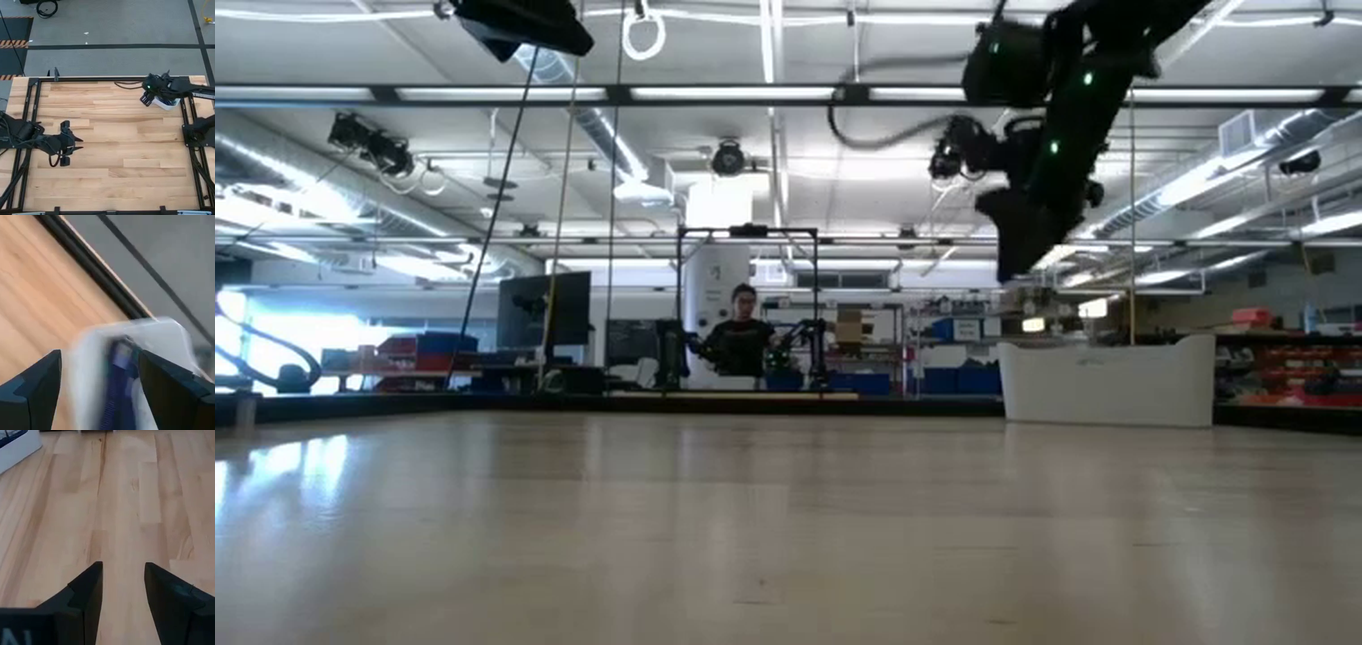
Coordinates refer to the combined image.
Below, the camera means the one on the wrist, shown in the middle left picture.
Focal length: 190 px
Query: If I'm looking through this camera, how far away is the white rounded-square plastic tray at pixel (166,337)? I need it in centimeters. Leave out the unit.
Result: 24.4
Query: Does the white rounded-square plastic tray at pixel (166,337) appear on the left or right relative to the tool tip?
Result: right
